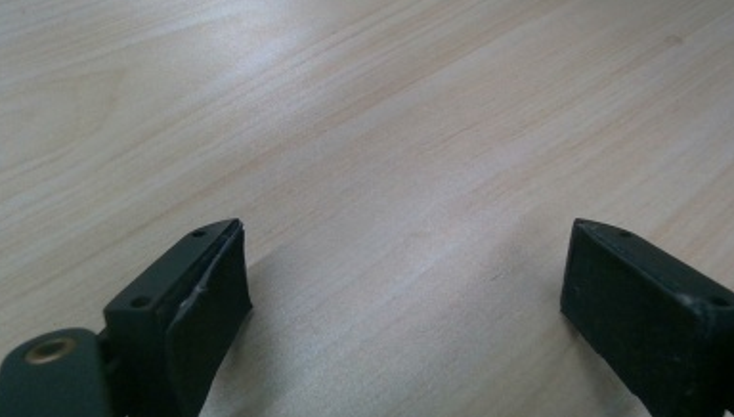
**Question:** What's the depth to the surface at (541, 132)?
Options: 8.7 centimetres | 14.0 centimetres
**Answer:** 14.0 centimetres

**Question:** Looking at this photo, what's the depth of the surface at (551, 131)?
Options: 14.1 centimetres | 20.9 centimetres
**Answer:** 14.1 centimetres

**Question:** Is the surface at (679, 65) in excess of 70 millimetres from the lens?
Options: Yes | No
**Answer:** Yes

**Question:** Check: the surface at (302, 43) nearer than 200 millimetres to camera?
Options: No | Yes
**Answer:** Yes

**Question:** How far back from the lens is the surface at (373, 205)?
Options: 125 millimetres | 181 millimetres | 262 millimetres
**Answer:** 125 millimetres

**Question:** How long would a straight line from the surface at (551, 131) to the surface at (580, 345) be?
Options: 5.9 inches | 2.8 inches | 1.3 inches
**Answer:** 2.8 inches

